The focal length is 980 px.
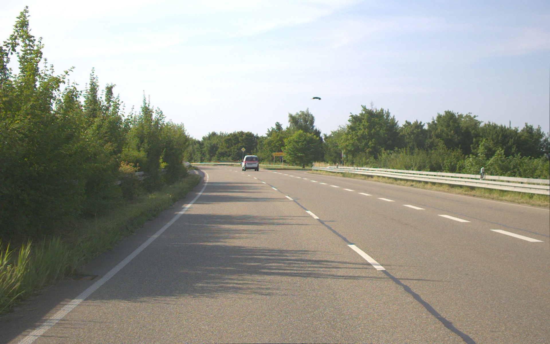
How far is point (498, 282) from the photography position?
499 inches

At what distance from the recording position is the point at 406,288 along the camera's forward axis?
11782 millimetres

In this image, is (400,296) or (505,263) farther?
(505,263)

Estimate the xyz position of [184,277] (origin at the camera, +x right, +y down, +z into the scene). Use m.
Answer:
(-1.15, 1.41, 12.78)

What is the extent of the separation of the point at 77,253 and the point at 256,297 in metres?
3.81

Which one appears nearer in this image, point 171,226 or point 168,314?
point 168,314

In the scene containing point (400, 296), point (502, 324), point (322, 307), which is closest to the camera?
point (502, 324)

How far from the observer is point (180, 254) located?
1590cm

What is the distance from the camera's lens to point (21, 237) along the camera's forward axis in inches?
557

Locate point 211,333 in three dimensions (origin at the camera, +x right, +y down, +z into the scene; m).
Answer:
(-0.55, 1.46, 8.78)

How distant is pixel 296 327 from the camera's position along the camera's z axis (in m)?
9.09

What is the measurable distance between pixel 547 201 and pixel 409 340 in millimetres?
27569

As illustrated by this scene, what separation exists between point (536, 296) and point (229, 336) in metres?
4.42

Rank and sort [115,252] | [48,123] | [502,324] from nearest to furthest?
[502,324], [48,123], [115,252]

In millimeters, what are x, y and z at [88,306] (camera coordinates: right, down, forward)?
(-1940, 1441, 10295)

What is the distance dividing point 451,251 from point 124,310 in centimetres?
852

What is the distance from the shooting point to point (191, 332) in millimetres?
8868

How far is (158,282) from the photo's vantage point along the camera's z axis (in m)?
12.3

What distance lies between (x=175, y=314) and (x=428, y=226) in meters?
14.7

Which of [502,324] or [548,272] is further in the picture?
[548,272]

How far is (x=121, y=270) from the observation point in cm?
1364

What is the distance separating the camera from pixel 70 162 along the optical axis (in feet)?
48.9

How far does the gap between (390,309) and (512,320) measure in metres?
1.28
